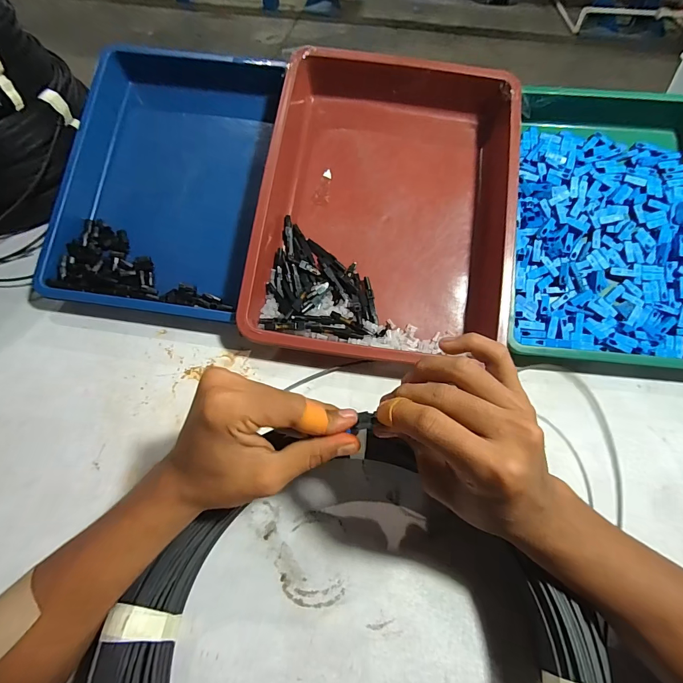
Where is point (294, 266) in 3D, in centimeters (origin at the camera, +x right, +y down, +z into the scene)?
(-5.2, -8.3, 41.0)

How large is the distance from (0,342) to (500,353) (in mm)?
488

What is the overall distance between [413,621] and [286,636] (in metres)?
0.092

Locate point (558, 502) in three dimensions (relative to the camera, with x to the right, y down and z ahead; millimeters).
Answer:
(133, 99, 226)

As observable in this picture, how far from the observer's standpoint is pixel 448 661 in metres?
0.257

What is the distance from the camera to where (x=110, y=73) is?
445 millimetres

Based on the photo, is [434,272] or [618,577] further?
[434,272]

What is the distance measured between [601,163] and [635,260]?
12.3cm

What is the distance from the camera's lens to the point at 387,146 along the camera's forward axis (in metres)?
0.458

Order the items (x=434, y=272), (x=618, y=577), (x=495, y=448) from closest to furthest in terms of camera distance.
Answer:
(x=495, y=448), (x=618, y=577), (x=434, y=272)

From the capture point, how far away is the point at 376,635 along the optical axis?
0.864 feet

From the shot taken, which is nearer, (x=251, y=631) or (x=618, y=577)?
(x=618, y=577)

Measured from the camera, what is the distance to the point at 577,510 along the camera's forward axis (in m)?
0.229

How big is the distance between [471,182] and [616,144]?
18.2 centimetres

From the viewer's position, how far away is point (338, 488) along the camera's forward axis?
32.0 cm

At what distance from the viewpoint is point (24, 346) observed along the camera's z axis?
384 mm

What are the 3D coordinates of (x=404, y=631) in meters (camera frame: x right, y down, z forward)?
(0.045, 0.209, 0.265)

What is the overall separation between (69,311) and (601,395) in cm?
59.3

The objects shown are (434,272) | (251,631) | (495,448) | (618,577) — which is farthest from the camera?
(434,272)

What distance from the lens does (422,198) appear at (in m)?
0.442

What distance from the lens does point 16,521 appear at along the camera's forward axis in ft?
0.960

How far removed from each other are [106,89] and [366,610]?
61.3 cm

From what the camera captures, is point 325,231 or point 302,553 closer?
point 302,553
